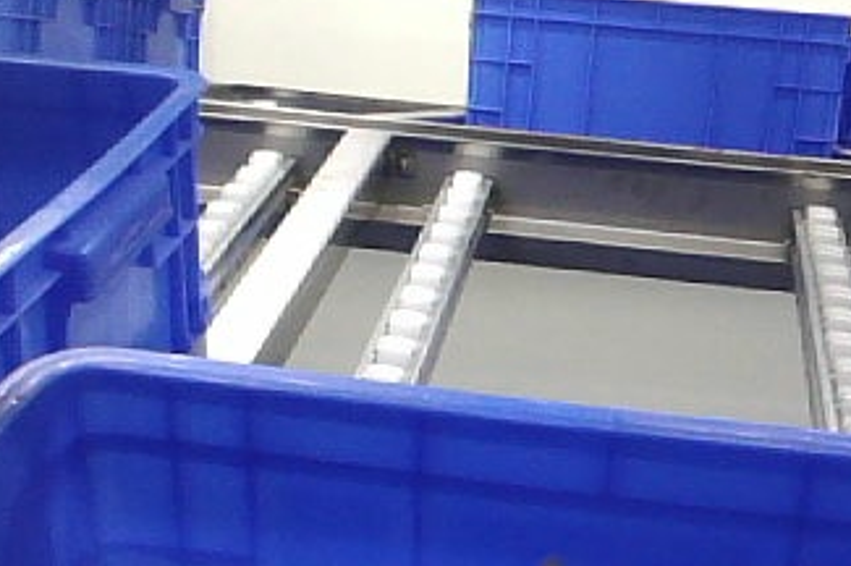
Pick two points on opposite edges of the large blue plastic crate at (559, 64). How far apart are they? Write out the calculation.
True size ≈ 39.9 cm
Edge pixels: (472, 56), (842, 87)
Size in pixels = √((842 - 472)² + (87 - 56)²) = 371 px
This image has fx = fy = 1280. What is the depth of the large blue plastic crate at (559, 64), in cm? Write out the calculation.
Depth = focal length · true size / size in pixels = 1280 · 39.9 / 371 = 137.7 cm
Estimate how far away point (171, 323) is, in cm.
74.1
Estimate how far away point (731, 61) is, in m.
1.37
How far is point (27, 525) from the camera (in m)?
0.45
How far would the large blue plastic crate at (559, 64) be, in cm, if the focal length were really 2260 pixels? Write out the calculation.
Depth = focal length · true size / size in pixels = 2260 · 39.9 / 371 = 243.1 cm
